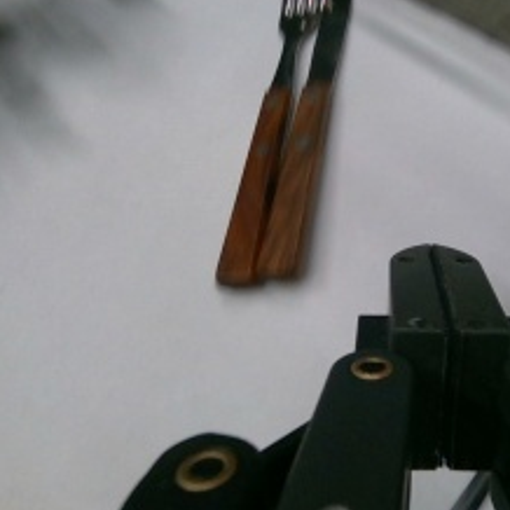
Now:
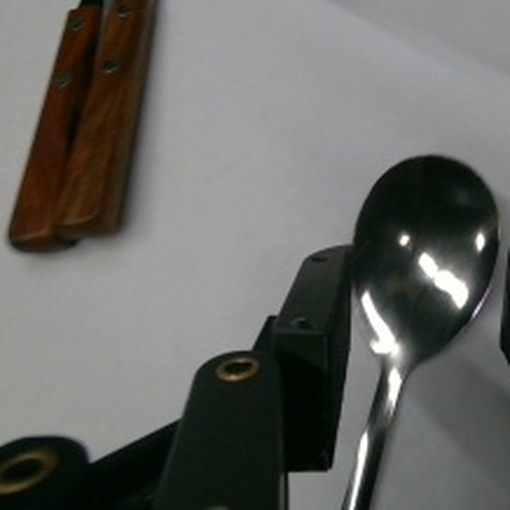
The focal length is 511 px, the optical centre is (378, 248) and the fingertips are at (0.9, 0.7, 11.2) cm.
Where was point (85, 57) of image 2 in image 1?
[278, 133]
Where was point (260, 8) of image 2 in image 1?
[422, 105]
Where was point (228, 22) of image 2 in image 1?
[393, 114]
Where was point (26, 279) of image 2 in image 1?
[223, 310]
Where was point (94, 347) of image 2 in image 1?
[279, 375]
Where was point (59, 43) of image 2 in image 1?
[257, 118]
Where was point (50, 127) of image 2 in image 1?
[251, 188]
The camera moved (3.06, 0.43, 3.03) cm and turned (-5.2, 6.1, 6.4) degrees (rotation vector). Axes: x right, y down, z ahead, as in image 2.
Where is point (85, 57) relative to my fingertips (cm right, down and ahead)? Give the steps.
Same point in image 1: (278, 133)
Lens distortion: small
Corrected for the turn = (278, 133) rotated by (5.2, -6.1, -6.4) degrees = (201, 95)
Disparity in x = 201 - 85 = 116 px
Pixels from centre = 201 - 378 = -177 px
Depth = (focal length · move right - pixels from centre · move ahead) / disparity = (511 · 3.06 - (-177) · 3.03) / 116 = (1563.66 - (-536.31)) / 116 = 2099.97 / 116 = 18.1 cm
Right of the camera = (x - centre x) · depth / focal length = (85 - 378) · 18.1 / 511 = -10.4 cm
Down from the camera = (y - centre y) · depth / focal length = (57 - 248) · 18.1 / 511 = -6.8 cm
Offset = (right, down, depth) - fingertips = (-10.4, -6.8, 18.1) - (0.9, 0.7, 11.2) = (-11.3, -7.5, 6.9) cm
Would the fingertips close on that exact spot? no
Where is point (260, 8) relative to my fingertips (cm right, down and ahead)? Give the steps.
Same point in image 1: (422, 105)
Lens distortion: small
Corrected for the turn = (422, 105) rotated by (5.2, -6.1, -6.4) degrees = (349, 53)
Disparity in x = 349 - 260 = 89 px
Pixels from centre = 349 - 378 = -29 px
Depth = (focal length · move right - pixels from centre · move ahead) / disparity = (511 · 3.06 - (-29) · 3.03) / 89 = (1563.66 - (-87.87)) / 89 = 1651.53 / 89 = 18.6 cm
Right of the camera = (x - centre x) · depth / focal length = (260 - 378) · 18.6 / 511 = -4.3 cm
Down from the camera = (y - centre y) · depth / focal length = (8 - 248) · 18.6 / 511 = -8.7 cm
Offset = (right, down, depth) - fingertips = (-4.3, -8.7, 18.6) - (0.9, 0.7, 11.2) = (-5.2, -9.4, 7.4) cm
Would the fingertips close on that exact spot? no
